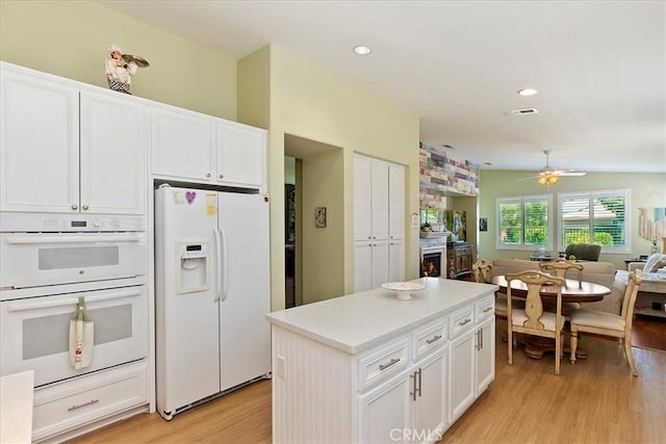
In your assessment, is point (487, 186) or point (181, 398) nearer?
point (181, 398)

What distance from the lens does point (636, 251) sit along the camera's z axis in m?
8.17

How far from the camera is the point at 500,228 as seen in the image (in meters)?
10.0

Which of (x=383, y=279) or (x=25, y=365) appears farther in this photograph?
(x=383, y=279)

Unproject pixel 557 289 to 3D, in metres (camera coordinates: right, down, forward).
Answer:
(2.14, 0.64, 3.35)

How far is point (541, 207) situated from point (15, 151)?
10405mm

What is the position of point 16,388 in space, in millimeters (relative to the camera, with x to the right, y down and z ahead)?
(-1150, 604, 1276)

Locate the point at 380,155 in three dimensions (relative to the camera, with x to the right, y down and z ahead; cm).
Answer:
(57, -80, 424)

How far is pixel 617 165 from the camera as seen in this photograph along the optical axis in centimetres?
773

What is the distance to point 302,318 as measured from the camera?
6.24 feet

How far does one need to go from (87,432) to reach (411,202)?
13.1 ft

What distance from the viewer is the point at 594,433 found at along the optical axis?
2.28 metres

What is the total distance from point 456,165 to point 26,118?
7.12 meters

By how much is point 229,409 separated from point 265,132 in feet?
7.32

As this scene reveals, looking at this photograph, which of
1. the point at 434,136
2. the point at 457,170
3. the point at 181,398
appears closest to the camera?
the point at 181,398

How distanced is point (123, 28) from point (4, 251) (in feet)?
6.14

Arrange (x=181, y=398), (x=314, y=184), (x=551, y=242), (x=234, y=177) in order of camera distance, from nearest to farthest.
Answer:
(x=181, y=398) → (x=234, y=177) → (x=314, y=184) → (x=551, y=242)

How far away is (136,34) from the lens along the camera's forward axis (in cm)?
283

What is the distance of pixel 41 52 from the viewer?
94.2 inches

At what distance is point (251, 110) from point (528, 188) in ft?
28.5

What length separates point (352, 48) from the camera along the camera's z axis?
307cm

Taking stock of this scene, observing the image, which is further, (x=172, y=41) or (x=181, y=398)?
(x=172, y=41)

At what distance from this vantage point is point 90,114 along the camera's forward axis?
221 centimetres
